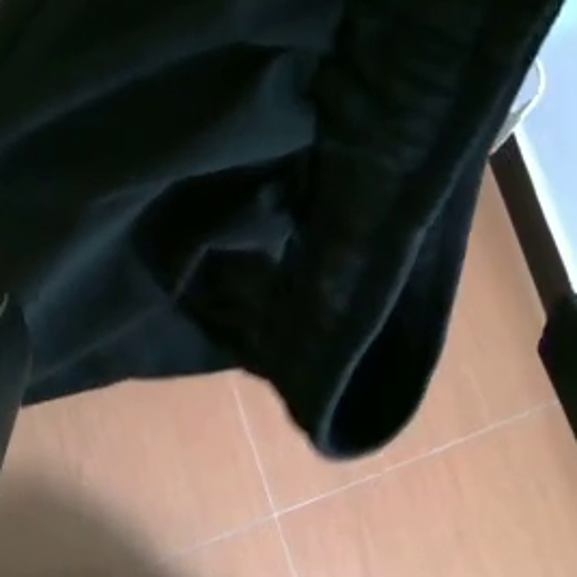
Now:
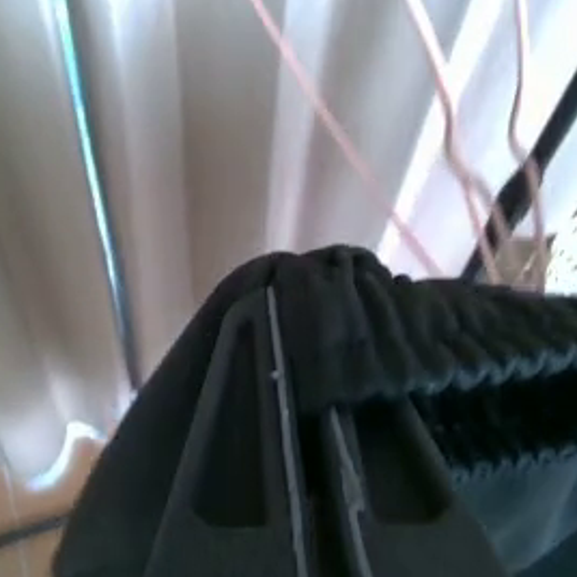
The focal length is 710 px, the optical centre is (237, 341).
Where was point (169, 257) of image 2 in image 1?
out of view
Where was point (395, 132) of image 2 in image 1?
out of view
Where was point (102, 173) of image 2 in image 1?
out of view
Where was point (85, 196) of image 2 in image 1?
out of view
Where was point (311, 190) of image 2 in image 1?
out of view
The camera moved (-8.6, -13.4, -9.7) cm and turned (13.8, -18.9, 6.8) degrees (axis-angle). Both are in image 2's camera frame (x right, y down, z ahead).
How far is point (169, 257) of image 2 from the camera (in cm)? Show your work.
Same point in image 1: out of view, so can't triangulate
Depth by eye ≈ 93.6 cm
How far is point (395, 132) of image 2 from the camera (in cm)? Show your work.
Same point in image 1: out of view, so can't triangulate
Depth by eye ≈ 86.5 cm
